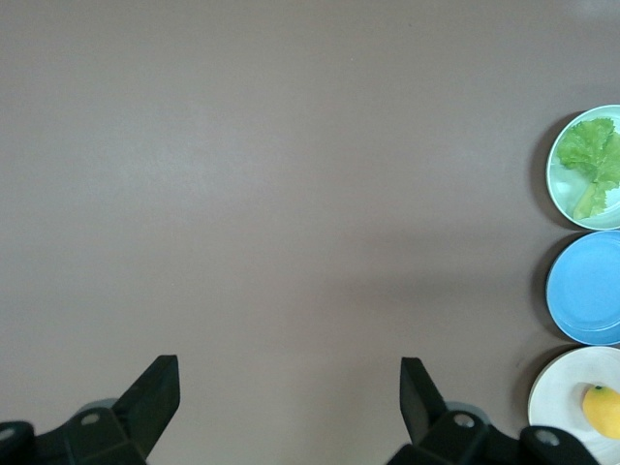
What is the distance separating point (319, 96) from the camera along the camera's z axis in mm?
603

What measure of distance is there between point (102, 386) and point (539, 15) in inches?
37.63

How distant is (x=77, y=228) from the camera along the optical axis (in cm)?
62.0

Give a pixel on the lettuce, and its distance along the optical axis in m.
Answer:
(593, 150), 0.601 m

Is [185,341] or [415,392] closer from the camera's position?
[415,392]

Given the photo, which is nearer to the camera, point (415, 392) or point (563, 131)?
point (415, 392)

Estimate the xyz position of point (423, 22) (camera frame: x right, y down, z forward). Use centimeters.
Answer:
(17.6, -34.0, 59.3)

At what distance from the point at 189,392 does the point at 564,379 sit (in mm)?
656

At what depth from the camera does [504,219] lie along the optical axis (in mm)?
629

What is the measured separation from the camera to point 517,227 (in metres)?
0.631

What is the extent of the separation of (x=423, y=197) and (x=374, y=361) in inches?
11.63

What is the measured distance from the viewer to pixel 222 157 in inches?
24.05

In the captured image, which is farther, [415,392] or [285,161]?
[285,161]

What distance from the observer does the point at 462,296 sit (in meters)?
0.642

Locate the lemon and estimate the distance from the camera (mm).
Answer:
(604, 411), 610 mm

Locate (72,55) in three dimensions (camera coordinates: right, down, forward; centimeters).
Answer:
(-38.2, -28.7, 59.0)

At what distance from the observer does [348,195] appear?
62.0 cm

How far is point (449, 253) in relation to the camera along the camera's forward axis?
0.633 metres

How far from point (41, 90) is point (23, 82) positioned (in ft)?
0.093
